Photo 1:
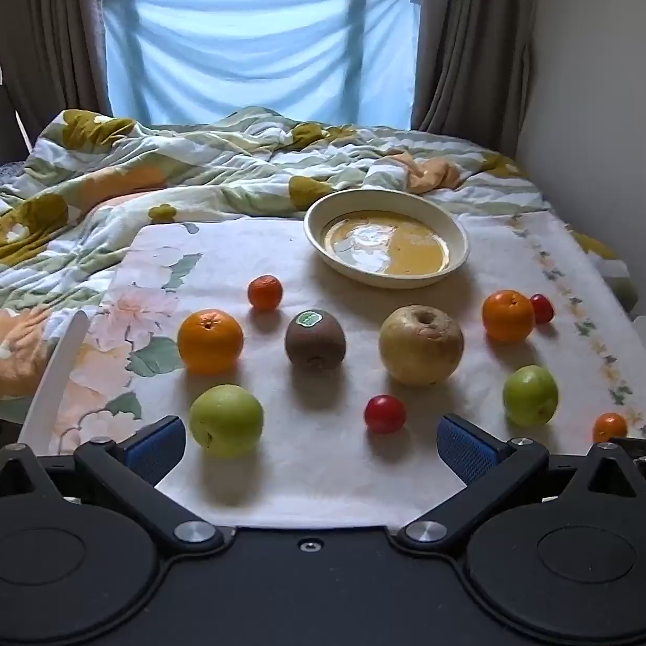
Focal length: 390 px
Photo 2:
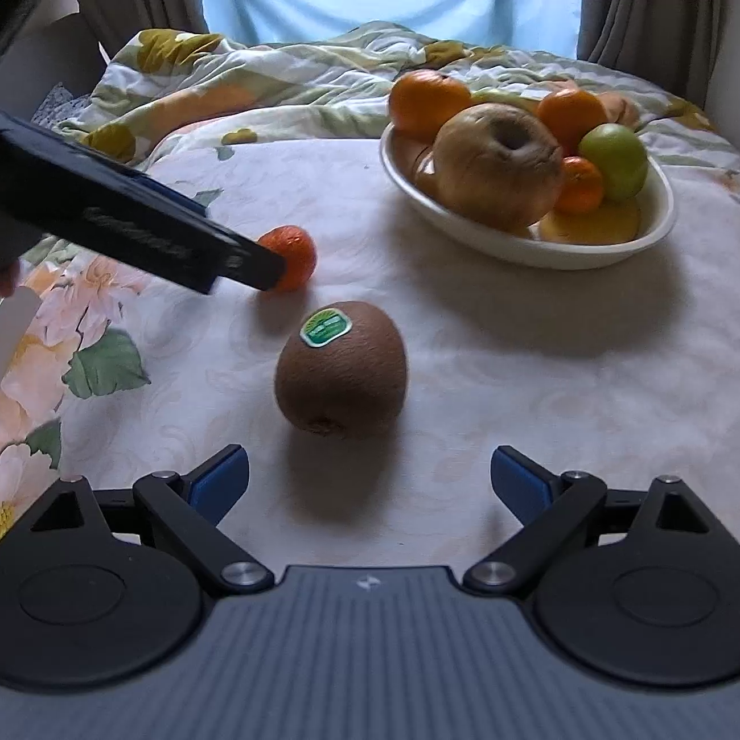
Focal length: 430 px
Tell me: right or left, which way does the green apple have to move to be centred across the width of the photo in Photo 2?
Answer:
Left.
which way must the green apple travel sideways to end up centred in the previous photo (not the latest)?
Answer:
Right.
